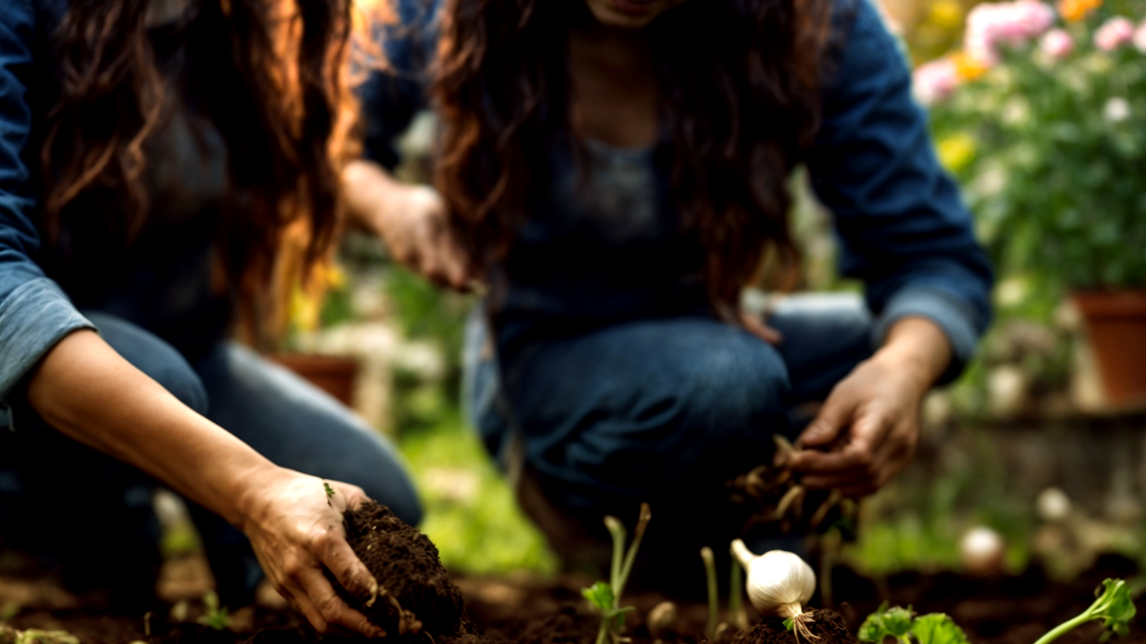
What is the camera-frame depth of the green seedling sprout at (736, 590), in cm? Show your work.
Opposite edges: (732, 560), (740, 630)
True size across the view ≈ 11.5 cm
Size in the image = √((740 − 732)² + (630 − 560)²) = 70 px
Focal length ≈ 1180 px
Depth = focal length × true size / size in the image = 1180 × 11.5 / 70 = 193.9 cm
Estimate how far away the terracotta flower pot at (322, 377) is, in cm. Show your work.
Opposite edges: (271, 356), (354, 406)
True size across the view ≈ 30.6 cm
Size in the image = √((354 − 271)² + (406 − 356)²) = 97 px
Depth = focal length × true size / size in the image = 1180 × 30.6 / 97 = 372.2 cm
